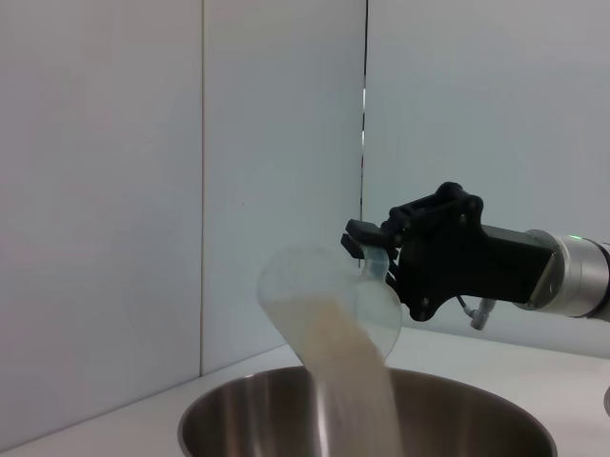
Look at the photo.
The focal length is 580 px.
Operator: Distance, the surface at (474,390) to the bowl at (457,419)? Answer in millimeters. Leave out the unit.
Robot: 24
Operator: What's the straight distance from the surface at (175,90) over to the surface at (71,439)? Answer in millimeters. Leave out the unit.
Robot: 366
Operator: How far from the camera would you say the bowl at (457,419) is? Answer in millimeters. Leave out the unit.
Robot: 422
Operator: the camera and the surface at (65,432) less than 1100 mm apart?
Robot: Yes
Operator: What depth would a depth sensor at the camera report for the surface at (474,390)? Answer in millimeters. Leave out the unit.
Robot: 419
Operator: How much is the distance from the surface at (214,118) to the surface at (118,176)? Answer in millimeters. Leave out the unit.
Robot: 159
